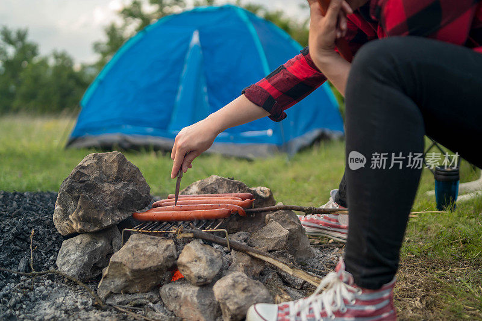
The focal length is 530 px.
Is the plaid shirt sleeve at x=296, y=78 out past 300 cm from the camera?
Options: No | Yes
No
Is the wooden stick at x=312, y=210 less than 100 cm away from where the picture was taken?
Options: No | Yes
No
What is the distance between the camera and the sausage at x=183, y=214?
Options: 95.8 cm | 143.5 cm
143.5 cm
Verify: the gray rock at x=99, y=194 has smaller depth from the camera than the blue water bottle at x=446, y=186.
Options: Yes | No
Yes
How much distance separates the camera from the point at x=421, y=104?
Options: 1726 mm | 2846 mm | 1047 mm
1047 mm
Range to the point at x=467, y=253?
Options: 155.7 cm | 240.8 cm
155.7 cm
